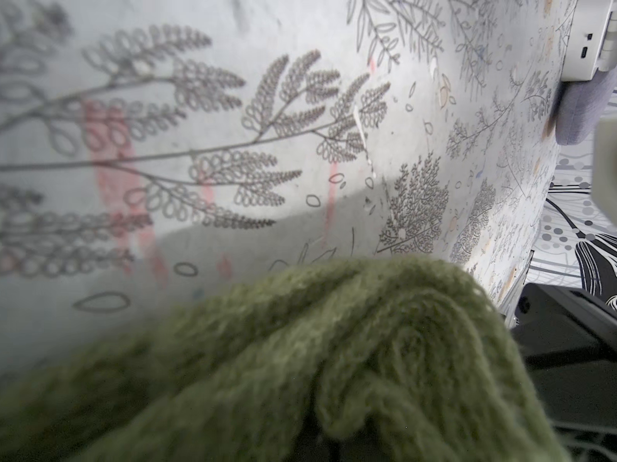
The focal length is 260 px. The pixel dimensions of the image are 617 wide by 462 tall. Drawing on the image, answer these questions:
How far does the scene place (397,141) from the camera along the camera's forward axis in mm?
90

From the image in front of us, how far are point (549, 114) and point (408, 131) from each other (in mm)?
279

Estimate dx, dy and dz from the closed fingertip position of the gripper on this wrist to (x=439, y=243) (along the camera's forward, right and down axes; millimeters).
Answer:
(48, 66, -44)

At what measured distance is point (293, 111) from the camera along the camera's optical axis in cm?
6.1

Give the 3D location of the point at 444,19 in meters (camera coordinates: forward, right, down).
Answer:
(0.089, 0.048, -0.071)

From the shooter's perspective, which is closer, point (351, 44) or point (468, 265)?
point (351, 44)

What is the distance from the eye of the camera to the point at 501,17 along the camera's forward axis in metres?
0.118

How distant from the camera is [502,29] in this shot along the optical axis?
12.3cm

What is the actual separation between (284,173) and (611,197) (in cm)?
10.8

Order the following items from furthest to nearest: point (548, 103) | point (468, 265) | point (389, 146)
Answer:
point (548, 103) → point (468, 265) → point (389, 146)

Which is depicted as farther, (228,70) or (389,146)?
(389,146)

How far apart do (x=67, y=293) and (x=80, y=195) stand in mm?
15

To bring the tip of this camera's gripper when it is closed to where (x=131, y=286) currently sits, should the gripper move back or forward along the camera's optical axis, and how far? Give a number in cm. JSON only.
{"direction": "back", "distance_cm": 4.5}

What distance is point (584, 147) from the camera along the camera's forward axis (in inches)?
16.13

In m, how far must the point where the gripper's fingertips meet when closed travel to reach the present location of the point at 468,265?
0.160

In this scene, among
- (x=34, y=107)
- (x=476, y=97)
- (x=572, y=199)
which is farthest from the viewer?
(x=572, y=199)

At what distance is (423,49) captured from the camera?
86mm

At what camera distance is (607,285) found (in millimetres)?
428

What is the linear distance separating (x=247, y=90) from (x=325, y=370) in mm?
63

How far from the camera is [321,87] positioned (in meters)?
0.064

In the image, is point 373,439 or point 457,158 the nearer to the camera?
point 373,439

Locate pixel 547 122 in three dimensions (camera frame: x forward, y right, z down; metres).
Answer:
(0.258, 0.258, -0.110)

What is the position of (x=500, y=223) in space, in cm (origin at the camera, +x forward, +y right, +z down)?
(23.7, 18.8, -0.6)

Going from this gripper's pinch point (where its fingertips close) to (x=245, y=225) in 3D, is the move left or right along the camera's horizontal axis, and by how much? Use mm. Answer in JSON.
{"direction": "left", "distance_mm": 23}

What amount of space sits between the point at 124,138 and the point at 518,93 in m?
0.223

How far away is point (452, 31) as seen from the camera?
94 mm
